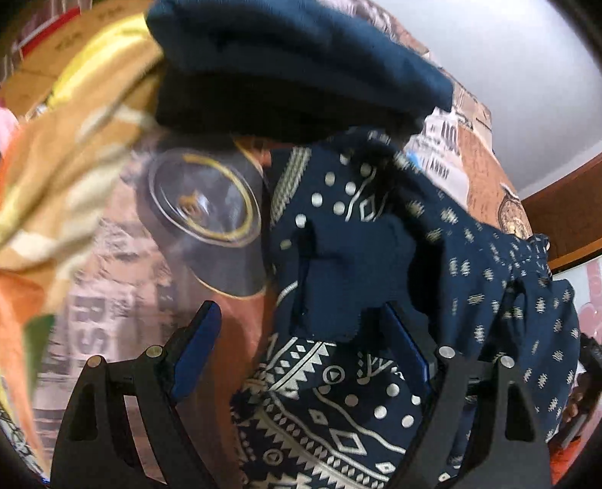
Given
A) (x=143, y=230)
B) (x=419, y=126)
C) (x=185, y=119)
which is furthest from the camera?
(x=419, y=126)

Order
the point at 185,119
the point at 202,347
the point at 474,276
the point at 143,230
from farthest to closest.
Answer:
the point at 185,119 → the point at 143,230 → the point at 474,276 → the point at 202,347

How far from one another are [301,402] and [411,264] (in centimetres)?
10.3

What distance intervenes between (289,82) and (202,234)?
0.127 metres

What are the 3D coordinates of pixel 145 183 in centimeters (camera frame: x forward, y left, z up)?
(15.5, 12.6, 4.9)

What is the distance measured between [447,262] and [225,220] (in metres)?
0.156

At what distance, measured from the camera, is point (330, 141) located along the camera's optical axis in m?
0.160

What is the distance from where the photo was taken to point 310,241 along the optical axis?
141 millimetres

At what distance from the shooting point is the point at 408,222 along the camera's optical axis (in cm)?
13.9

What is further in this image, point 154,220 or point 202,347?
point 154,220

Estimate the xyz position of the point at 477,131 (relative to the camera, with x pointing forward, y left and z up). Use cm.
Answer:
(51.6, -55.5, 35.3)

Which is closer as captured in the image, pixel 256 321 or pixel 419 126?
pixel 256 321

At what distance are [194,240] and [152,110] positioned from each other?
0.441 ft

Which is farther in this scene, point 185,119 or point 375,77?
point 185,119

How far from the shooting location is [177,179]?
16.6cm

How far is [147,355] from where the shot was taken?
2.52 inches

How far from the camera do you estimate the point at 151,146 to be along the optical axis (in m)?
0.160

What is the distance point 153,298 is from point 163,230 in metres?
0.051

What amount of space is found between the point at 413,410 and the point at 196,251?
0.586 ft

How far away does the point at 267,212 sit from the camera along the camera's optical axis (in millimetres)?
184

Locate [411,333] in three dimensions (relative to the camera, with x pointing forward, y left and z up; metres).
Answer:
(0.081, -0.044, -0.035)

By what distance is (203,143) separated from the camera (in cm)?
17.9

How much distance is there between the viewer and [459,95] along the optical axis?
1.556 feet
